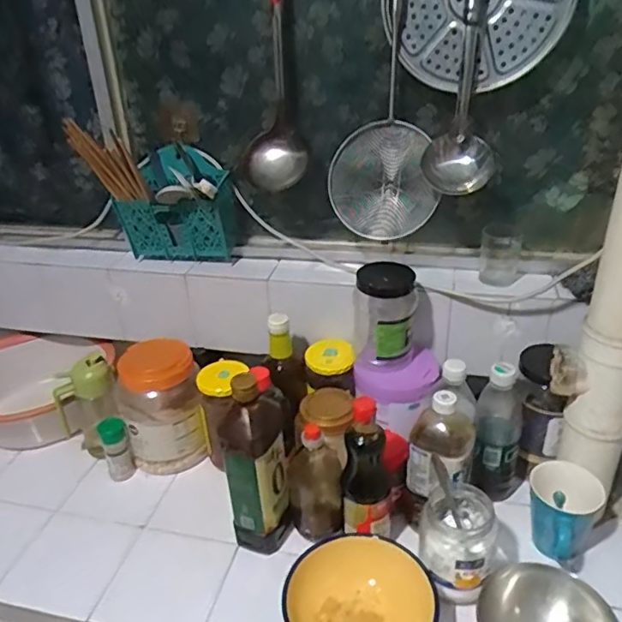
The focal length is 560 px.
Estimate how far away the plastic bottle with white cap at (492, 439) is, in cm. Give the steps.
Edges: (504, 362), (492, 501)
Physical size ~ 20.2 cm
Size in the image = sqrt((504 - 492)**2 + (501 - 362)**2) = 140 px
Depth = focal length * physical size / size in the image = 560 * 20.2 / 140 = 80.8 cm
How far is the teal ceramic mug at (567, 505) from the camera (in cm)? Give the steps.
Edges: (562, 460), (562, 563)
Physical size ~ 13.3 cm
Size in the image = 563 - 460 = 103 px
Depth = focal length * physical size / size in the image = 560 * 13.3 / 103 = 72.3 cm
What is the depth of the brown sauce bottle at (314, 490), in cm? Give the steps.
Edges: (313, 423), (316, 542)
Physical size ~ 16.8 cm
Size in the image = sqrt((316 - 313)**2 + (542 - 423)**2) = 119 px
Depth = focal length * physical size / size in the image = 560 * 16.8 / 119 = 79.1 cm
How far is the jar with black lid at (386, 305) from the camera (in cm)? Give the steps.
Edges: (386, 261), (386, 360)
Physical size ~ 14.9 cm
Size in the image = 360 - 261 = 99 px
Depth = focal length * physical size / size in the image = 560 * 14.9 / 99 = 84.3 cm
